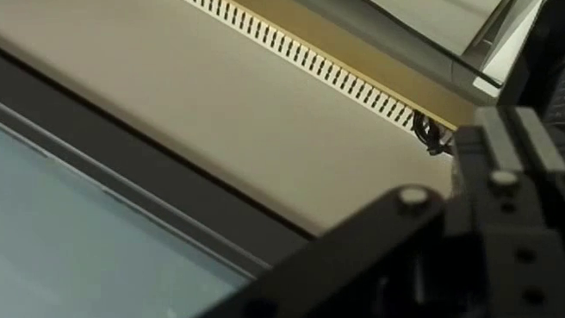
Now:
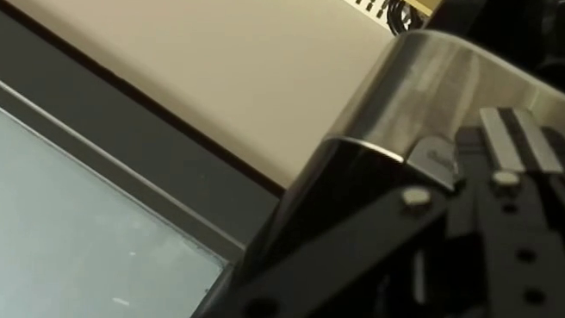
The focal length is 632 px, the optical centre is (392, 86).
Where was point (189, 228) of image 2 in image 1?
hidden
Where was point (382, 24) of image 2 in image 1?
[406, 131]
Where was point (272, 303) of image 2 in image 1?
on the gripper
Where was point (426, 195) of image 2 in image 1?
on the gripper
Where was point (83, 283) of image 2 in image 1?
out of view
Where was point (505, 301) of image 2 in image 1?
on the gripper
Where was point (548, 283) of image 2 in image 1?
on the gripper
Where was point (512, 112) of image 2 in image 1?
on the gripper
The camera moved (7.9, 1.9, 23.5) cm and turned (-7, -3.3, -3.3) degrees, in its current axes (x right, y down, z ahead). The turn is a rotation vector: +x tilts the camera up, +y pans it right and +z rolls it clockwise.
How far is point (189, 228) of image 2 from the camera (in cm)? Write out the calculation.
Same point in image 1: hidden, so can't triangulate
Estimated depth: about 54.2 cm
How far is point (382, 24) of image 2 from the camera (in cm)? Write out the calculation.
Same point in image 1: (406, 131)
Lens distortion: small
Corrected for the turn = (406, 131) rotated by (7, 3.3, 3.3) degrees = (442, 56)
Shift in x = 442 - 382 = 60 px
Pixels from centre = 442 - 392 = 50 px
Depth = (focal length * move right - pixels from centre * move ahead) / shift = (632 * 7.9 - 50 * 23.5) / 60 = (4992.8 - 1175) / 60 = 3817.8 / 60 = 63.6 cm
